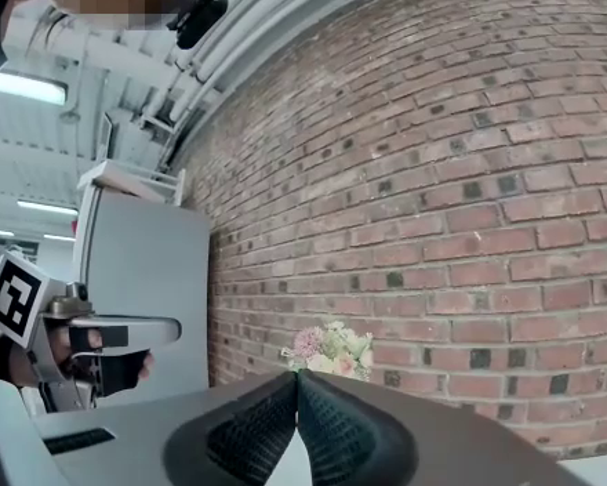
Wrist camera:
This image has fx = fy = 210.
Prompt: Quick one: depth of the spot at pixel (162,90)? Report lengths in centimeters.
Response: 124.1 cm.

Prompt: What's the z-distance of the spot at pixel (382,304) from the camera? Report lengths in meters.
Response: 0.489 m.

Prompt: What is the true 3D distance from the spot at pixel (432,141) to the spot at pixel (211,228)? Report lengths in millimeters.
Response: 1110 mm.

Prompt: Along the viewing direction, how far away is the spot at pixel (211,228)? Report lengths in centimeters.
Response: 115.0 cm.

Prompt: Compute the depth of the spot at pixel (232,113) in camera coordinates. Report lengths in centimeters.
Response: 130.7 cm.

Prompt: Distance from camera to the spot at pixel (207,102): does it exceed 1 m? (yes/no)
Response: Yes.

